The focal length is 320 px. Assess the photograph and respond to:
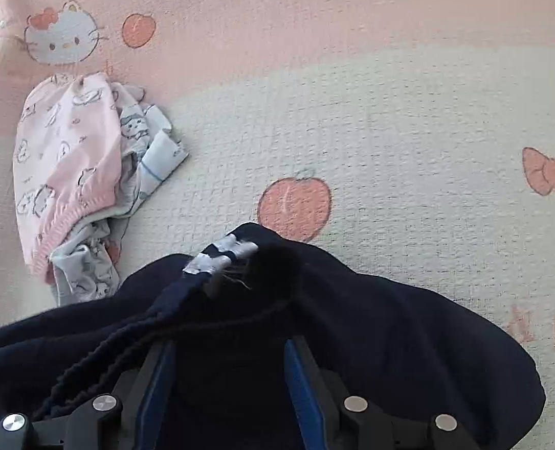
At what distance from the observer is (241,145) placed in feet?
0.90

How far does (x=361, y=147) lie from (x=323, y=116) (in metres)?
0.05

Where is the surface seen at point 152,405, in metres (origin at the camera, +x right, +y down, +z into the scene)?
(-0.034, 0.050, 0.072)

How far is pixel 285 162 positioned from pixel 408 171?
3.73 inches

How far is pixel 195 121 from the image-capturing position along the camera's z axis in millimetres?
316

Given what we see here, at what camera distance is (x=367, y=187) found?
207 millimetres

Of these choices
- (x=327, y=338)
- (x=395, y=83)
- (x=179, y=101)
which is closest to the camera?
(x=327, y=338)

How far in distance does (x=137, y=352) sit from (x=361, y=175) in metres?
0.18

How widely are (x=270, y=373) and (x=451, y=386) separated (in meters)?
0.09

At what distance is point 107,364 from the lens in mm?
98

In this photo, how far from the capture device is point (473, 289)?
153 mm

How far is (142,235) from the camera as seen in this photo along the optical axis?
0.941 feet

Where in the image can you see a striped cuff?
[223,253]

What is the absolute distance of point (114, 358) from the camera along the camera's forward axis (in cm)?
9.9

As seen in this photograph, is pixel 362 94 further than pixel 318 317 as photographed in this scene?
Yes

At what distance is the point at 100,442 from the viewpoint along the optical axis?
50 millimetres

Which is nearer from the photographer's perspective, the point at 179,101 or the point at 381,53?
the point at 381,53

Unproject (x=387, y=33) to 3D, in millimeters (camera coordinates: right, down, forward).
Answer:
(111, -184, 248)
